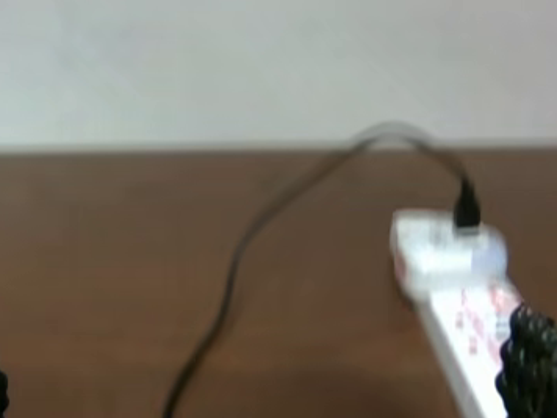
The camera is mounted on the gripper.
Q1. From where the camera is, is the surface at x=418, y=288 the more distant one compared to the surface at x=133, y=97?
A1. no

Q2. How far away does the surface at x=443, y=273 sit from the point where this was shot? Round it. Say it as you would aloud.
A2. thirty-four centimetres

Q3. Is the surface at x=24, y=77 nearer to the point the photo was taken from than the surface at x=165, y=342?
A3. no

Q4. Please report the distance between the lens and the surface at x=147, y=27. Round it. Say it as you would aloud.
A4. fifty-five centimetres

